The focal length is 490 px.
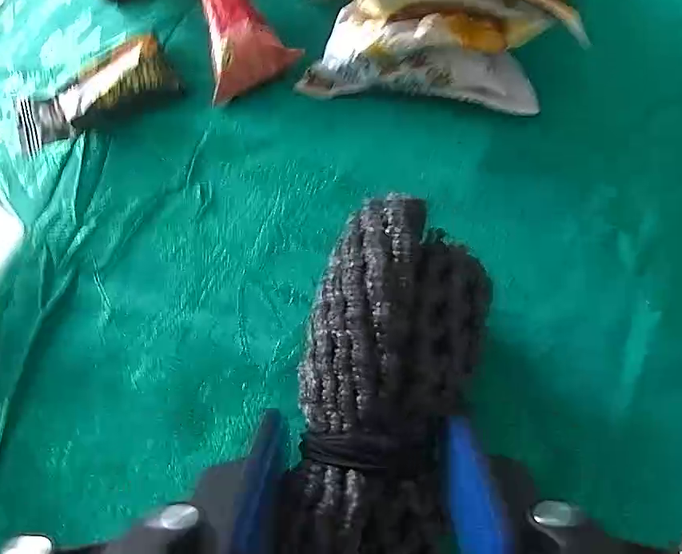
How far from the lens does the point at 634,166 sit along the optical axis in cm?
14.9

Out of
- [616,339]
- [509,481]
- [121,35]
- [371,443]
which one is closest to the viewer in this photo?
[509,481]

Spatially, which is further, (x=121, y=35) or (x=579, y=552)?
(x=121, y=35)

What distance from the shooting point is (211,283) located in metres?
0.16

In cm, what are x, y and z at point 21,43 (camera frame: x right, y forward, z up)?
(-22.3, 26.3, 16.6)

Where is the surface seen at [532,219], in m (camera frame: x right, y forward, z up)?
(0.061, 0.150, 0.019)

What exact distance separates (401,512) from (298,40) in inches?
7.37

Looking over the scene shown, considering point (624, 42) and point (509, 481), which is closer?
point (509, 481)

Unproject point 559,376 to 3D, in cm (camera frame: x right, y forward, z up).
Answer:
(6.4, 13.2, -2.9)

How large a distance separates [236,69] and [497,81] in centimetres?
9.8

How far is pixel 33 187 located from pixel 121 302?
0.304 feet

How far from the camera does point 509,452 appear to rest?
127mm

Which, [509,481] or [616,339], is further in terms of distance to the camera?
[616,339]

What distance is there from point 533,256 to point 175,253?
122 mm

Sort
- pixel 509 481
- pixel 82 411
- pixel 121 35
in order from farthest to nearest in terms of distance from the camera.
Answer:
pixel 121 35, pixel 82 411, pixel 509 481

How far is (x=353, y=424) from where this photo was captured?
11.0 centimetres

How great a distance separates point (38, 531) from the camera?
14.4 centimetres

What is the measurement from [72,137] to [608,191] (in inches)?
9.10

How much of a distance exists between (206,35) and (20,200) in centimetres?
12.0

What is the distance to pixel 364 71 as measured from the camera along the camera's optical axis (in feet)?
0.53

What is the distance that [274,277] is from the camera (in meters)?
0.16

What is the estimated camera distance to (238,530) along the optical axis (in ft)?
0.24

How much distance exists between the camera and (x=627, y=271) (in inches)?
5.42
